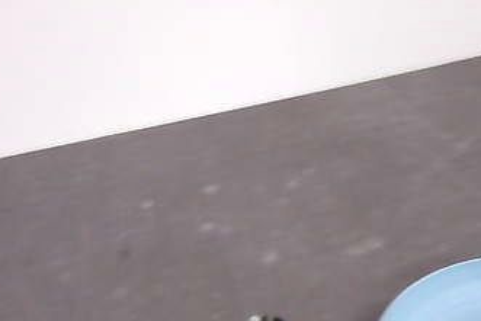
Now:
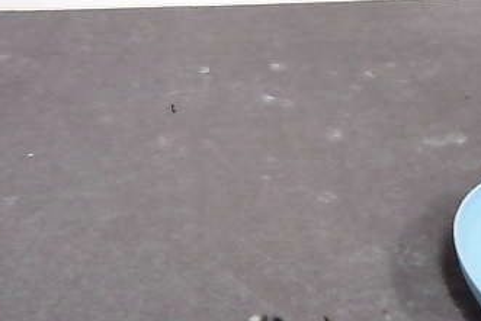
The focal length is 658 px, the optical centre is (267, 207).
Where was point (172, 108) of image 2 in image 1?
[123, 253]
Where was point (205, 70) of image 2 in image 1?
[148, 204]
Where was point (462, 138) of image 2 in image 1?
[378, 242]
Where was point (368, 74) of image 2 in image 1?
[292, 185]
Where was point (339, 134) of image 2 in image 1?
[273, 256]
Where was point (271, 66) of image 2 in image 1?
[206, 189]
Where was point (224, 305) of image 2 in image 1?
out of view
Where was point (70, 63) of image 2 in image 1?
[24, 218]
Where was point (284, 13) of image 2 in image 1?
[210, 127]
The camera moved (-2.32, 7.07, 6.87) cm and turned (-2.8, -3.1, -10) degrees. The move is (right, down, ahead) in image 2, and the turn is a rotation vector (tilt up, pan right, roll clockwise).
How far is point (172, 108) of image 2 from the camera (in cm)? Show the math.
Match in image 1: (123, 253)
Lens distortion: small
Corrected for the turn = (123, 253) rotated by (2.8, 3.1, 10) degrees = (157, 198)
Parallax in y = 198 - 108 = 90 px
Pixels from centre = 198 - 207 = -9 px
Depth = (focal length * move down - pixels from centre * move ahead) / parallax = (658 * 7.07 - (-9) * 6.87) / 90 = (4652.06 - (-61.83)) / 90 = 4713.89 / 90 = 52.4 cm
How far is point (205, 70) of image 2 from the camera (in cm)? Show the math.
Match in image 1: (148, 204)
Lens distortion: small
Corrected for the turn = (148, 204) rotated by (2.8, 3.1, 10) degrees = (189, 155)
Parallax in y = 155 - 70 = 85 px
Pixels from centre = 155 - 207 = -52 px
Depth = (focal length * move down - pixels from centre * move ahead) / parallax = (658 * 7.07 - (-52) * 6.87) / 85 = (4652.06 - (-357.24)) / 85 = 5009.3 / 85 = 58.9 cm
